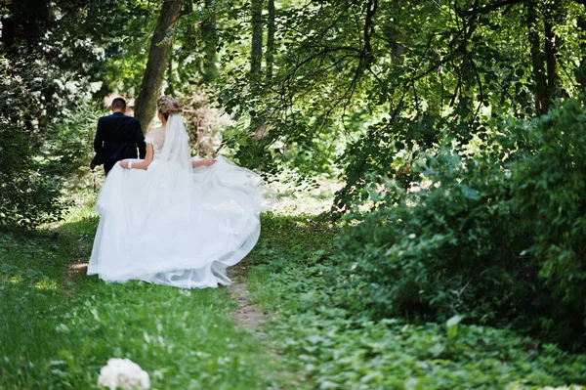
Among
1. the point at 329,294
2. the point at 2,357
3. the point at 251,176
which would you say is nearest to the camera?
the point at 2,357

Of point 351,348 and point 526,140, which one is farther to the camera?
point 526,140

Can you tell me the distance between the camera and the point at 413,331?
5773 mm

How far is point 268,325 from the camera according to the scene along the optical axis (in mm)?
6543

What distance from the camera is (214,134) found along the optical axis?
25078mm

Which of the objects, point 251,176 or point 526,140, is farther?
point 251,176

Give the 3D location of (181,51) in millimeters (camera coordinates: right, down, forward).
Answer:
(-1860, -2387, 12062)

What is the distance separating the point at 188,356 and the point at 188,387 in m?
0.50

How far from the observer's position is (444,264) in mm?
6562

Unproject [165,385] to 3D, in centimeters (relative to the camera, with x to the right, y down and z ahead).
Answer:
(-88, 132, 503)

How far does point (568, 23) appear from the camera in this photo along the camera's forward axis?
11.5 meters

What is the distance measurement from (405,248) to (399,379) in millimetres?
1685

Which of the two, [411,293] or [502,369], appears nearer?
[502,369]

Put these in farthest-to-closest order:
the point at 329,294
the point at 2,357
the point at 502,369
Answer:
the point at 329,294, the point at 2,357, the point at 502,369

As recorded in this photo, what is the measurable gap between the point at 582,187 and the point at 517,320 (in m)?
1.40

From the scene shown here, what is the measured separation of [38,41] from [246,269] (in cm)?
1198

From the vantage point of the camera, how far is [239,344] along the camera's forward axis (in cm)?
581

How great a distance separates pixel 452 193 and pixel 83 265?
6074mm

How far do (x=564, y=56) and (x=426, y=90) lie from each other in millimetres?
2245

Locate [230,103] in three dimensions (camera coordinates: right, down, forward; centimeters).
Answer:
(-100, -146, 1152)

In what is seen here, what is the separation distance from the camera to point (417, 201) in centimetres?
689

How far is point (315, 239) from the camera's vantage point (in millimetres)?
11688

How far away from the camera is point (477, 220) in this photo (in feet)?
21.3
